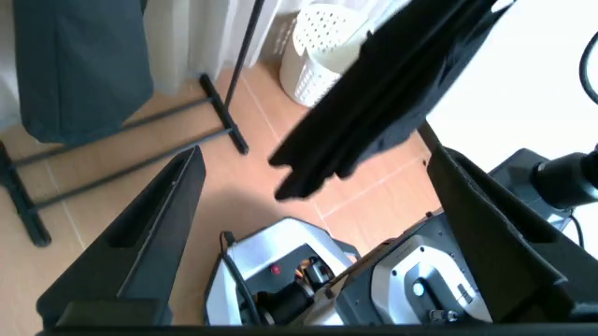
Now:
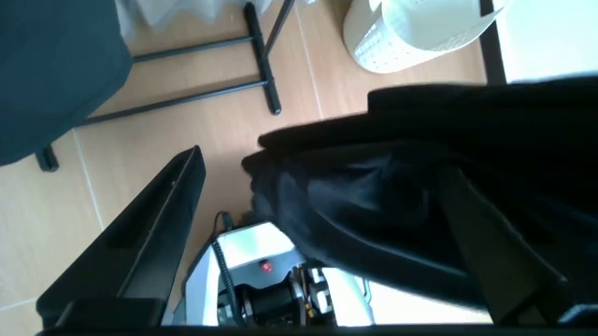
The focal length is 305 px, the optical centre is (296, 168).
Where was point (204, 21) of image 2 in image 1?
[168, 96]
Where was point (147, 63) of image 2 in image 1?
[124, 133]
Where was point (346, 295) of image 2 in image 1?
hidden
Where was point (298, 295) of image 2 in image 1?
[310, 293]
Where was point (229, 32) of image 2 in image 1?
[191, 98]
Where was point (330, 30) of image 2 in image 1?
[270, 82]
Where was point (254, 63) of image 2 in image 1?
[217, 117]
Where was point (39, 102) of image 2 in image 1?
[117, 97]
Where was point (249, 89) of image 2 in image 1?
[218, 137]
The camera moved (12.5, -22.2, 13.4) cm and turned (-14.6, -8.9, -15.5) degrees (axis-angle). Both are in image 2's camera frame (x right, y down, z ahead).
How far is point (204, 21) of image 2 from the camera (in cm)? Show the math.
Same point in image 1: (168, 96)
Lens distortion: small
Corrected for the turn = (168, 96) rotated by (14.6, 8.9, 15.5) degrees = (245, -15)
Parallax in x = 245 - 204 = 41 px
Pixels from centre = 245 - 296 = -51 px
Depth = (focal length · move right - pixels from centre · move ahead) / parallax = (305 · 12.5 - (-51) · 13.4) / 41 = (3812.5 - (-683.4)) / 41 = 4495.9 / 41 = 109.7 cm
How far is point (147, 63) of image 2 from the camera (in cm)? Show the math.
Same point in image 1: (124, 133)
Lens distortion: small
Corrected for the turn = (124, 133) rotated by (14.6, 8.9, 15.5) degrees = (196, 16)
Parallax in x = 196 - 147 = 49 px
Pixels from centre = 196 - 296 = -100 px
Depth = (focal length · move right - pixels from centre · move ahead) / parallax = (305 · 12.5 - (-100) · 13.4) / 49 = (3812.5 - (-1340)) / 49 = 5152.5 / 49 = 105.2 cm
